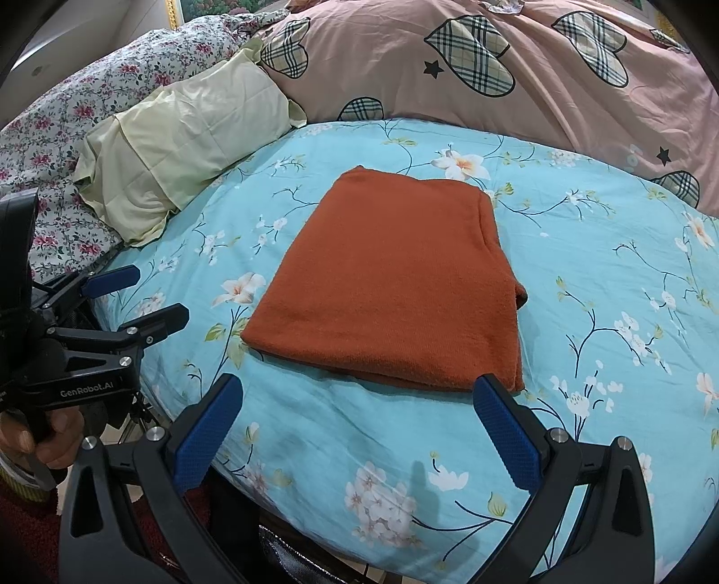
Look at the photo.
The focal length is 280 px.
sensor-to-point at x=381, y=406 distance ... 201 millimetres
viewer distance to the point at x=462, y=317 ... 207 millimetres
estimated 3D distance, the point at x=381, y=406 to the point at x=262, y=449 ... 107 millimetres
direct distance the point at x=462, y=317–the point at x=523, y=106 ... 508 millimetres
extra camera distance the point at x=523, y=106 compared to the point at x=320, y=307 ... 143 millimetres
